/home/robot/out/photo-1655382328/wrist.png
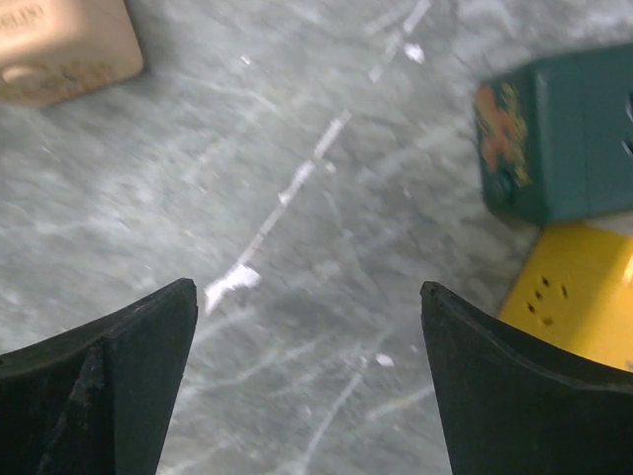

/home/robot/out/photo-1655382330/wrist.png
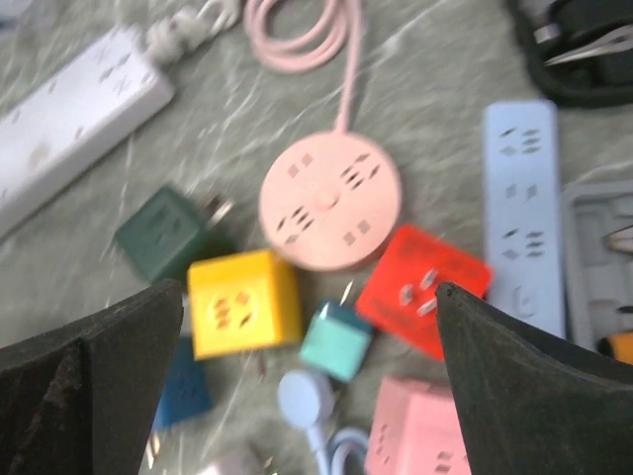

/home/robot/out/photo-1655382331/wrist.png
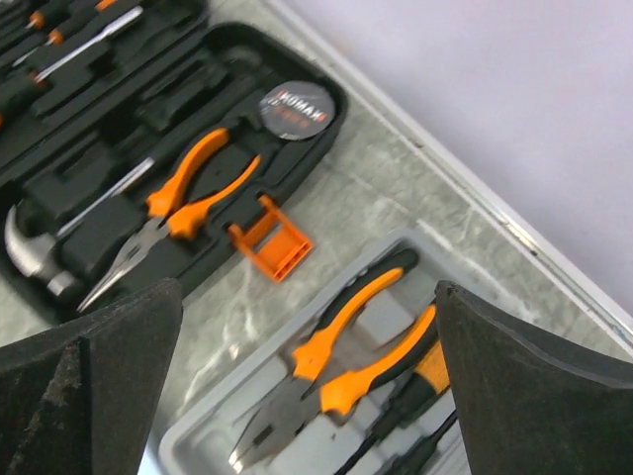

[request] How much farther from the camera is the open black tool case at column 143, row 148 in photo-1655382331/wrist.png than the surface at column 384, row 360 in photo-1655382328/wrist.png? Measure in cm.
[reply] 10 centimetres
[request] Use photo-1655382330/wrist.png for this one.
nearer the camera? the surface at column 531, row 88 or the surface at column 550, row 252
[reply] the surface at column 550, row 252
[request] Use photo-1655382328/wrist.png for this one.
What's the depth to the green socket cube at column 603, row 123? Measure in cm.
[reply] 13 centimetres
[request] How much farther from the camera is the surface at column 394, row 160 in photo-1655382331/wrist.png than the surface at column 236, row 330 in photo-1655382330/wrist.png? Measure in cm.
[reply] 7 centimetres
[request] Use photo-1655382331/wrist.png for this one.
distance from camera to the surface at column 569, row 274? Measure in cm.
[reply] 30 centimetres
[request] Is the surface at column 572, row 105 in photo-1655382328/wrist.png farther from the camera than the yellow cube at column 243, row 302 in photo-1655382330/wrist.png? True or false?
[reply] false
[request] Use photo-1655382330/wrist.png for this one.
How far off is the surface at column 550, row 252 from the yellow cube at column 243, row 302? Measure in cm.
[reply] 19 centimetres
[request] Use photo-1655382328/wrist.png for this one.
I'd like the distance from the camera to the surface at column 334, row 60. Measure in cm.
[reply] 18 centimetres
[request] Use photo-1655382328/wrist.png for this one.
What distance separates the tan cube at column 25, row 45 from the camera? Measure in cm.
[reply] 13 centimetres
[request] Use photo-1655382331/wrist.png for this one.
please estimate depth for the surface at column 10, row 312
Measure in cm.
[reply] 28 centimetres
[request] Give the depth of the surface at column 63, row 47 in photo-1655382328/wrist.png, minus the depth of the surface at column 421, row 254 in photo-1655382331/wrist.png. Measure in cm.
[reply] -15 centimetres
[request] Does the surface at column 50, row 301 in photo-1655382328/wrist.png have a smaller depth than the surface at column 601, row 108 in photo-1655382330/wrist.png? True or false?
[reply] true
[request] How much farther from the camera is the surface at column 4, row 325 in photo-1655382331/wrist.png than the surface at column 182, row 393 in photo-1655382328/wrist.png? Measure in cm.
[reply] 6 centimetres
